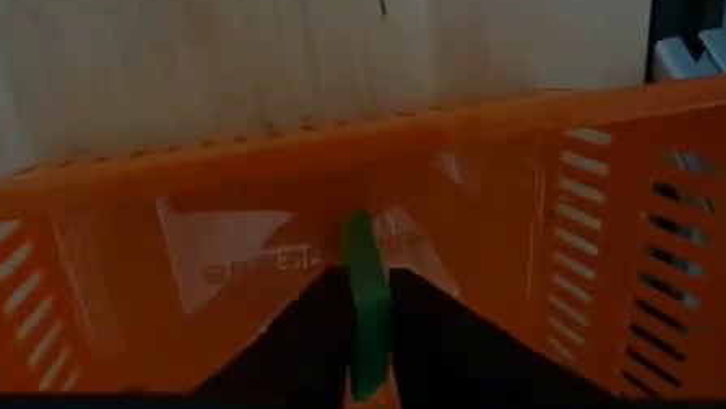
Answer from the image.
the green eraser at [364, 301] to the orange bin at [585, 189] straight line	6.7 centimetres
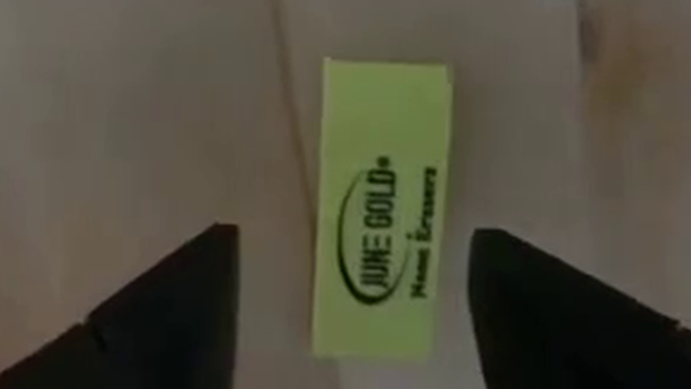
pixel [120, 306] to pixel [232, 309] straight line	2.1 centimetres
